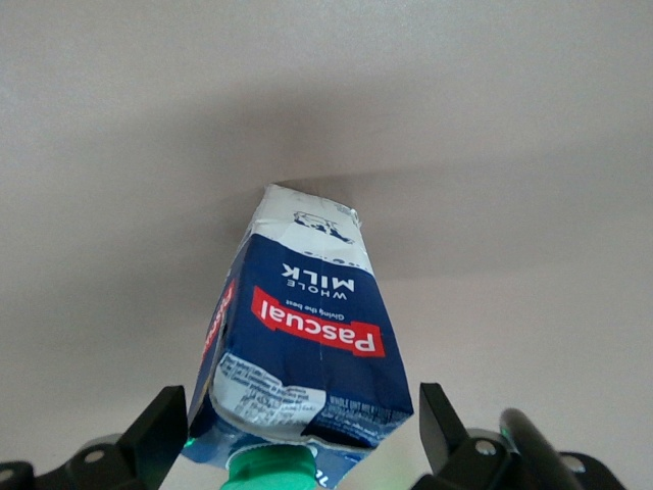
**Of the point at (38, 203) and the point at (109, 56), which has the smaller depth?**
The point at (109, 56).

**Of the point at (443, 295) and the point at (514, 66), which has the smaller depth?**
The point at (514, 66).

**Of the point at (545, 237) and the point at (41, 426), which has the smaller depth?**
The point at (545, 237).

